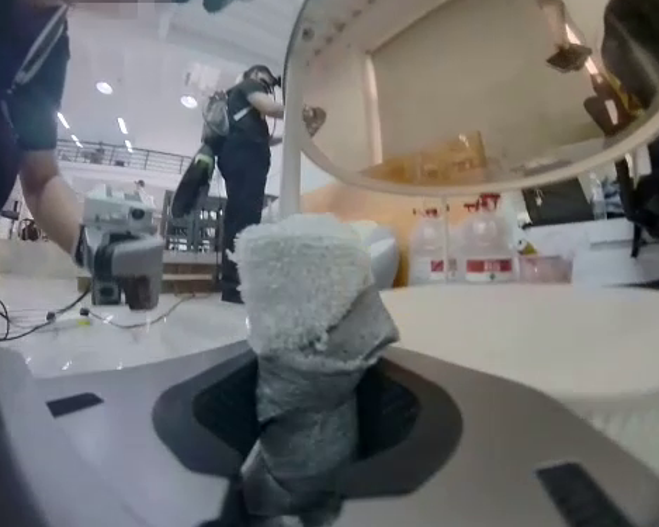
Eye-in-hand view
Please tell me the depth of the spot at pixel x=110, y=229 as seen from the camera.
Answer:
The spot at pixel x=110, y=229 sits about 0.18 metres away.
How much more distant from the viewpoint is the spot at pixel x=176, y=281 than the spot at pixel x=200, y=311?
Answer:
Around 0.32 metres, I think.
How far does the spot at pixel x=180, y=127 lie from the point of view of this shot?
Answer:
It's about 5.52 metres away.
Would you say the spot at pixel x=240, y=68 sits under 1.1 metres away from the camera? Yes or no?
Answer:
No.
Does the spot at pixel x=191, y=93 sit beyond the 3 metres mark from the camera? Yes or no?
Answer:
Yes.
